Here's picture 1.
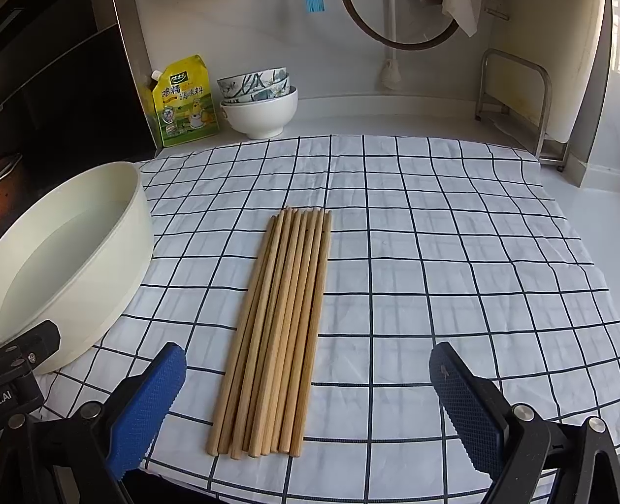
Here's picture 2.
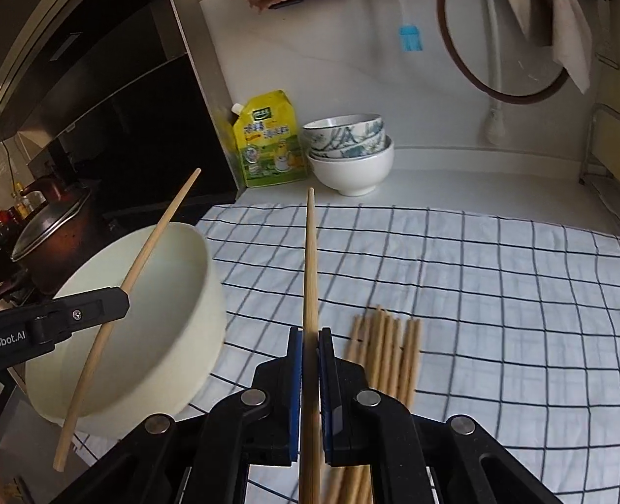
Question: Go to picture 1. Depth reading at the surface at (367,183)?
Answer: That's 354 mm.

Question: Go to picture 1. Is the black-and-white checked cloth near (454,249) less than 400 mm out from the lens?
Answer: yes

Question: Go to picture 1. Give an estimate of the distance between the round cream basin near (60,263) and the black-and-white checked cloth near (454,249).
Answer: 442 mm or so.

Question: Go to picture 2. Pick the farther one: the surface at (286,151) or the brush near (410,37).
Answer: It would be the surface at (286,151).

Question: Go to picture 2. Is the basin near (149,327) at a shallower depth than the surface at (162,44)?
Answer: yes

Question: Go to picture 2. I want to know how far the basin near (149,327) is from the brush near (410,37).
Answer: Roughly 499 mm.

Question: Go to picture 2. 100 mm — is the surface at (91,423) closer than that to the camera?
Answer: no

